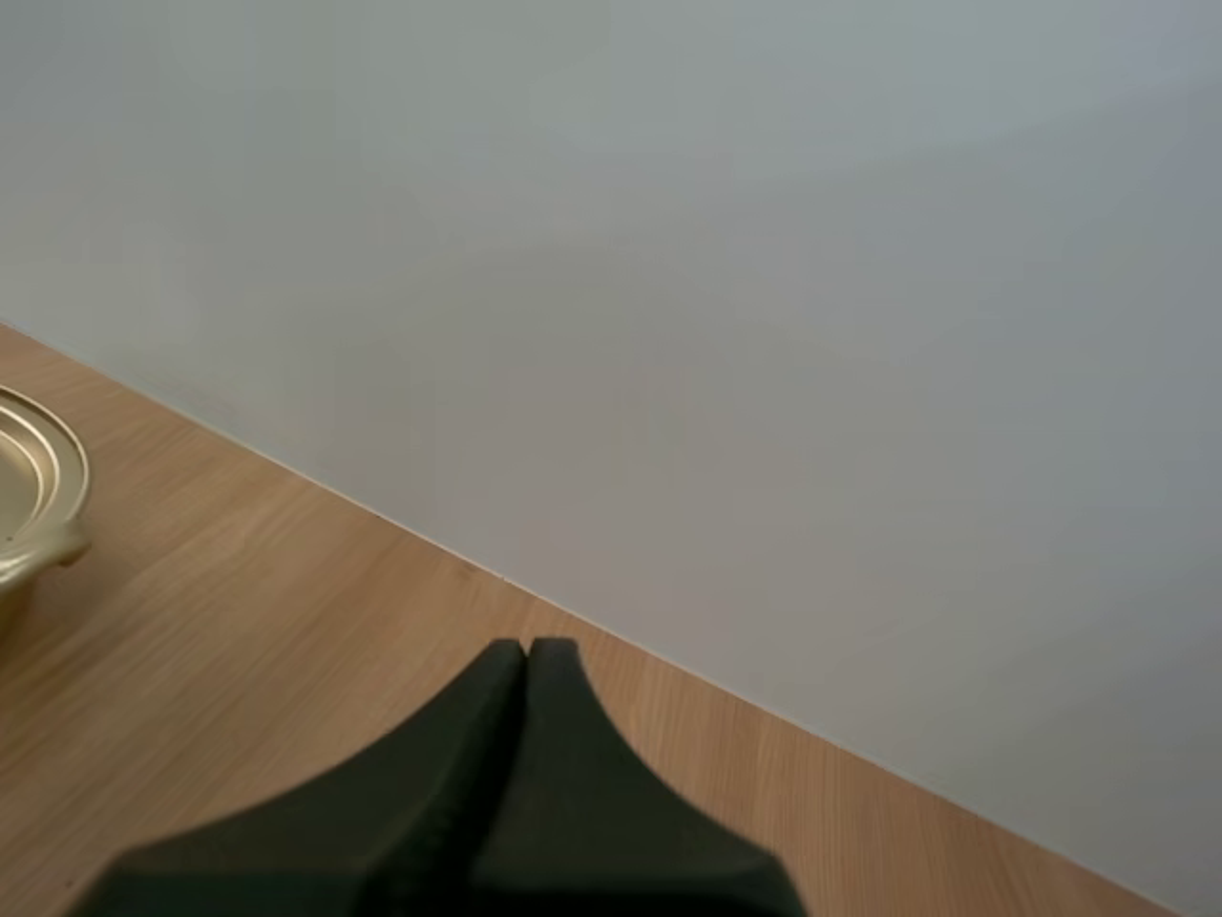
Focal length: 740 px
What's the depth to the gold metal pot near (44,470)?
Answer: ~32.6 cm
